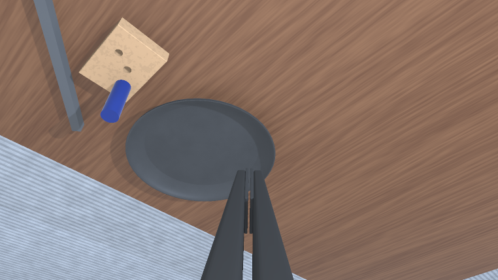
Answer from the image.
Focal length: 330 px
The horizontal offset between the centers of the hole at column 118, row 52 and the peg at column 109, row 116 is 38 millimeters.
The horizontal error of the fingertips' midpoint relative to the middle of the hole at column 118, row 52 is 123 millimeters.
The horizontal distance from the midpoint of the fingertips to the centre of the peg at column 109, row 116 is 146 millimeters.
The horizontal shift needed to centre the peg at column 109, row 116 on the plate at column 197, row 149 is 124 millimeters.
